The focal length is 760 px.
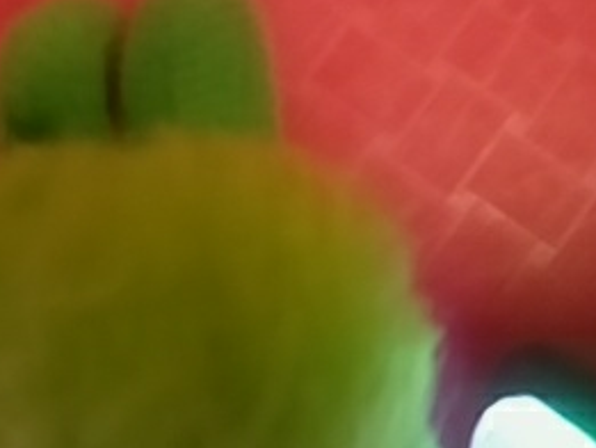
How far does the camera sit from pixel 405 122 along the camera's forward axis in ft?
0.25

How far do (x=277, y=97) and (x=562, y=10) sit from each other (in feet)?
0.10

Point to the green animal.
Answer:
(138, 366)

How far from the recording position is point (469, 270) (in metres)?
0.08

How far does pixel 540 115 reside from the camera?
0.258 feet

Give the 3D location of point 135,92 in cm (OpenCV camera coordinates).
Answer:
(-1.5, -1.3, 7.1)

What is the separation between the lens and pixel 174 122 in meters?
0.07

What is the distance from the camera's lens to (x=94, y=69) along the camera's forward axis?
0.07 metres

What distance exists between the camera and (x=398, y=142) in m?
0.08

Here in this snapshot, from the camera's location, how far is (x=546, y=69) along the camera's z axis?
7.8 cm

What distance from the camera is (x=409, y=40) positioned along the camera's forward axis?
0.08 meters

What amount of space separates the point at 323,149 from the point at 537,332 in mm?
27

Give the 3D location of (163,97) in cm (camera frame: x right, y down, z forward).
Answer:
(-1.2, -1.2, 7.1)
